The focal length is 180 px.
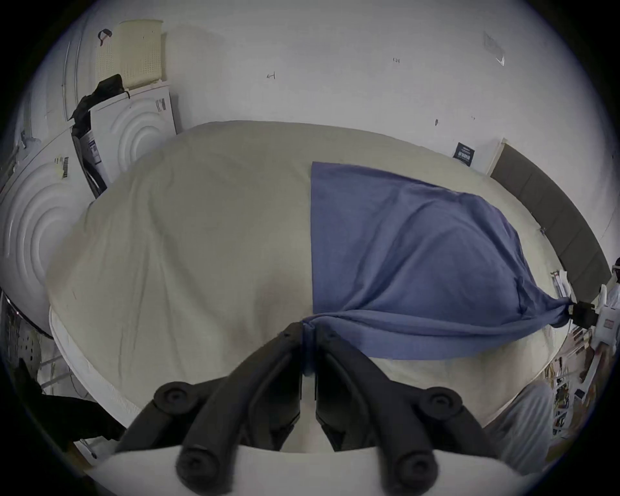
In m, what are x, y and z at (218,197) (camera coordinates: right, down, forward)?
(-0.169, -0.094, 0.301)

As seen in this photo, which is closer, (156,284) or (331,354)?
(331,354)

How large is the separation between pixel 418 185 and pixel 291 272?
352 millimetres

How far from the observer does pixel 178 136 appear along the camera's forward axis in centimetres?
64.1

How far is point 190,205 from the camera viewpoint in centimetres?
28.3

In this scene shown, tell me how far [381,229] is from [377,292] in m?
0.107

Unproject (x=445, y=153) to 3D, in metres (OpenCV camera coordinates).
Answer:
(0.884, -0.622, 0.876)

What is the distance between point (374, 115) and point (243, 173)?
34.13 inches

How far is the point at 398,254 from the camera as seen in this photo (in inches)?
9.37

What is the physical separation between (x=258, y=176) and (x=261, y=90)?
2.622ft

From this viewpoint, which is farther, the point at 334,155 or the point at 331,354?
the point at 334,155

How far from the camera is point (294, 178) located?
1.179 ft

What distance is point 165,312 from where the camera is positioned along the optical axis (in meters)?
0.163

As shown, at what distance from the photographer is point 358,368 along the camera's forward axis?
0.208 feet

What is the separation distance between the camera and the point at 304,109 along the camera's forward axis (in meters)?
0.803

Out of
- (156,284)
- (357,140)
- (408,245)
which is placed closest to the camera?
(156,284)

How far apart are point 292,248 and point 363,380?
197 mm

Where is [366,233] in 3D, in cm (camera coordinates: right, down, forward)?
(8.3, -2.3, 26.2)

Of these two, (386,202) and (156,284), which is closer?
(156,284)

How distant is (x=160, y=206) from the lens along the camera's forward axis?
277 millimetres

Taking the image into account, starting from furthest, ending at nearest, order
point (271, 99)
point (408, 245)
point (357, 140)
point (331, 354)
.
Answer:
point (271, 99), point (357, 140), point (408, 245), point (331, 354)

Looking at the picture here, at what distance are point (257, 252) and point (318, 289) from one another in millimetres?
92

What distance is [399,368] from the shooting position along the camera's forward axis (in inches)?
5.81
